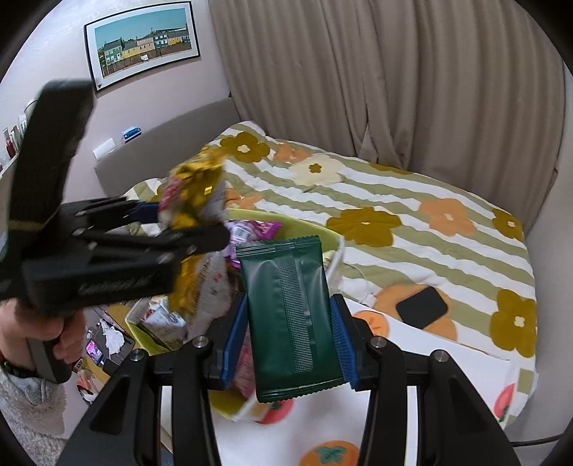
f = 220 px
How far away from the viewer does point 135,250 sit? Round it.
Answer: 4 inches.
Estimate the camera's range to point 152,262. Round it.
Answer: 3 inches.
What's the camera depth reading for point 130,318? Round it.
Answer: 11 inches.
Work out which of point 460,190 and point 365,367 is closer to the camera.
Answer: Point 365,367.
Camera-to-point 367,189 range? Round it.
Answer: 39 inches.
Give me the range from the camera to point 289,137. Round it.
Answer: 61 inches.
